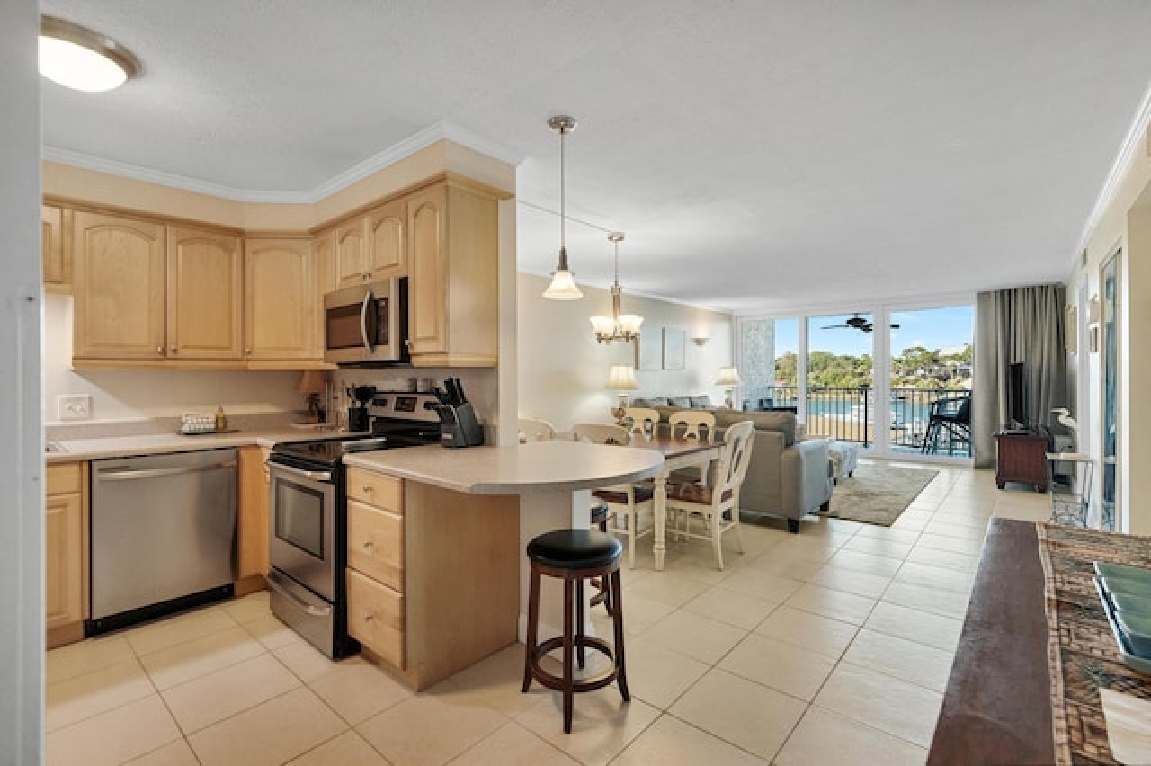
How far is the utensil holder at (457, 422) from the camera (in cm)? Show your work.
Opposite edges: (438, 426), (483, 426)
Physical size: about 21.5 cm
Size in pixels = 483 - 438 = 45 px
Focal length: about 540 px
Distance from the camera = focal length * physical size / size in pixels = 540 * 21.5 / 45 = 258.0 cm
